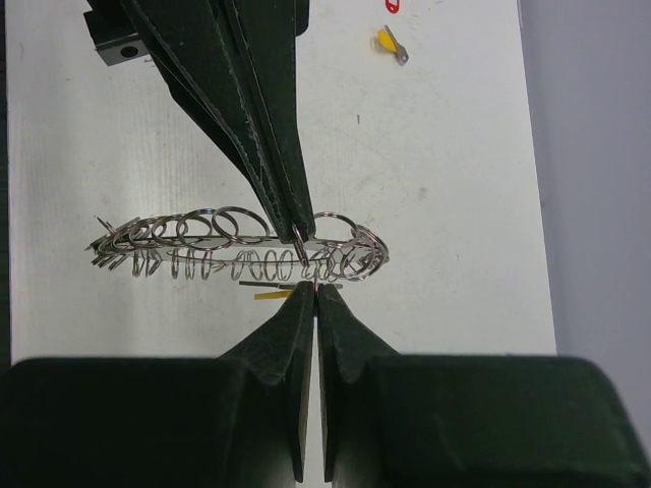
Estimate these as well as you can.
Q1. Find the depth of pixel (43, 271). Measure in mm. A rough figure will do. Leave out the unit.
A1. 320

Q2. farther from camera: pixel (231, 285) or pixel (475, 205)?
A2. pixel (475, 205)

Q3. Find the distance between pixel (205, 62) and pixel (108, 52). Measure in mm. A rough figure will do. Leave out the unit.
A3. 66

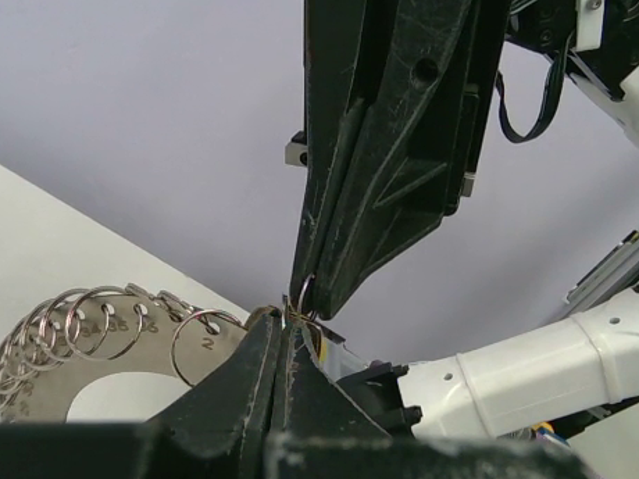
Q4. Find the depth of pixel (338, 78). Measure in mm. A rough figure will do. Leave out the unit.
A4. 176

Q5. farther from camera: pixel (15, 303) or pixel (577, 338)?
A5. pixel (15, 303)

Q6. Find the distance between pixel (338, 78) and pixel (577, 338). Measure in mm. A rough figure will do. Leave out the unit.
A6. 292

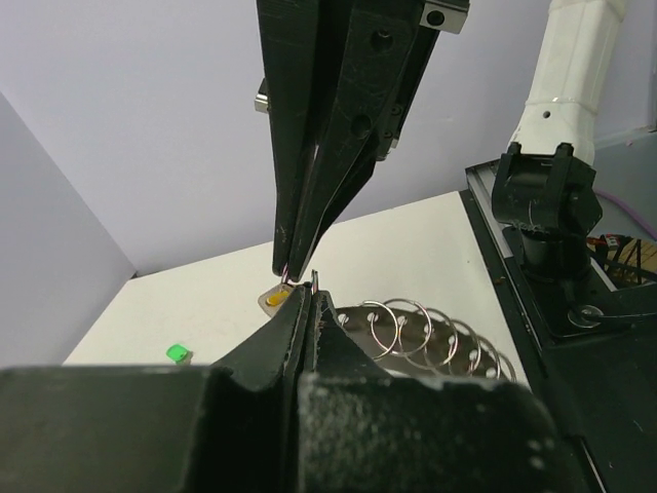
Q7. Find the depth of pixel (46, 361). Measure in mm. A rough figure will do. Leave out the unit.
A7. 670

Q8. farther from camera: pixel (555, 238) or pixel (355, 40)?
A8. pixel (555, 238)

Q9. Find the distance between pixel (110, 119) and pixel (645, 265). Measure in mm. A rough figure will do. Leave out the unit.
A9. 821

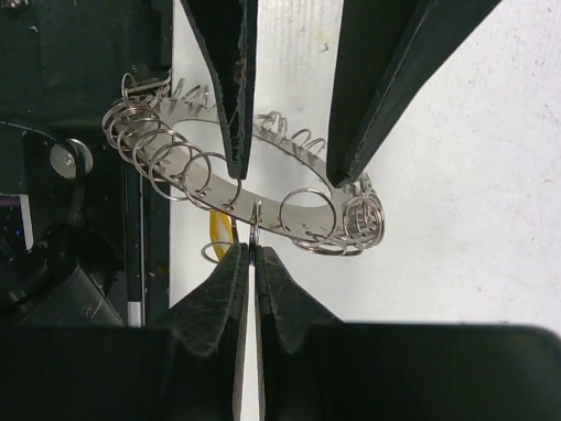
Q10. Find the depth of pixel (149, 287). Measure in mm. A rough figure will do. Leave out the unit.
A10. 368

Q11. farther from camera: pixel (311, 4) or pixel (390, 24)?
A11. pixel (311, 4)

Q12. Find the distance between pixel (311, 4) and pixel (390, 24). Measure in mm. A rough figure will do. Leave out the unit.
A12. 232

